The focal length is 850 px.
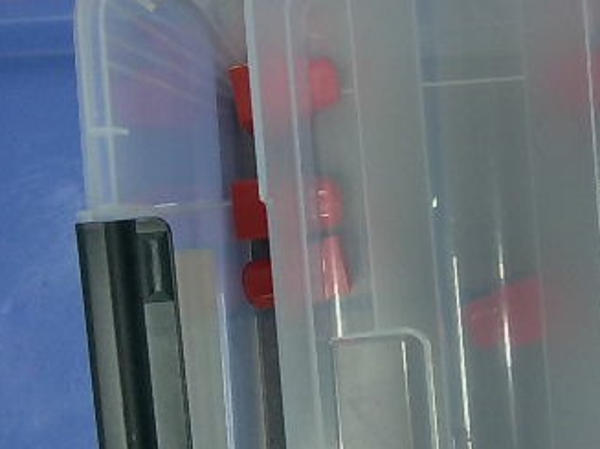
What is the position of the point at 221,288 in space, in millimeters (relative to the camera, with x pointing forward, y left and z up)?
(427, 39, -32)

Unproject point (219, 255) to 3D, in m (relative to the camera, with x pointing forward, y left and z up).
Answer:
(0.425, 0.039, -0.016)

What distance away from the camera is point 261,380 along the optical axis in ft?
1.56

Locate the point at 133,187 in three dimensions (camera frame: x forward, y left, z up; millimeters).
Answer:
(331, 63, 14)

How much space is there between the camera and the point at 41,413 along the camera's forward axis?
495 millimetres

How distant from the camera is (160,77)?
36.6cm

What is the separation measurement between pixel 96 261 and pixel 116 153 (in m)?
0.04

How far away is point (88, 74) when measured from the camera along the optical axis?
1.049 feet

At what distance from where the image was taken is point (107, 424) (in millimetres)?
312

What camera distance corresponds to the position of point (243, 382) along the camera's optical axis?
45.3cm

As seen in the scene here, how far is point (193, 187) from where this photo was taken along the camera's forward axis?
399 mm

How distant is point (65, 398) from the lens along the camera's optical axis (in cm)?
49.3

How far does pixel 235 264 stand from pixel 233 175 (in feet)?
0.16

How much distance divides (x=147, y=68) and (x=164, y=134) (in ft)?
0.10

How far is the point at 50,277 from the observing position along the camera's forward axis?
0.49 metres

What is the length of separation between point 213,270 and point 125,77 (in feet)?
0.37
